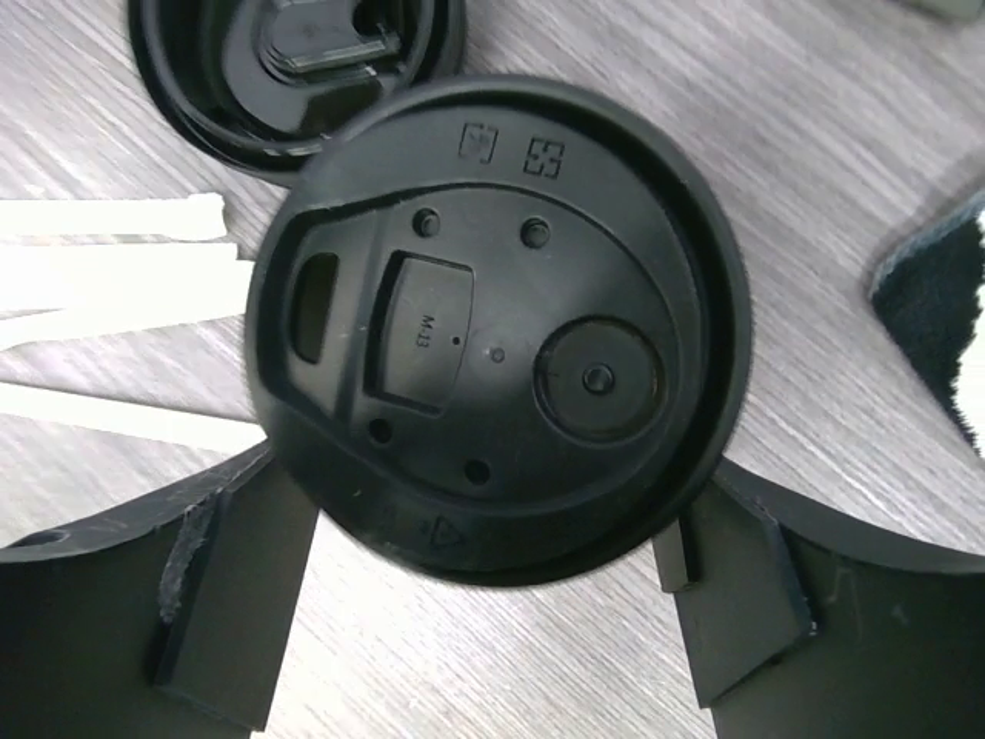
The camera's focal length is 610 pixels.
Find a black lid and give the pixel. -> (493,324)
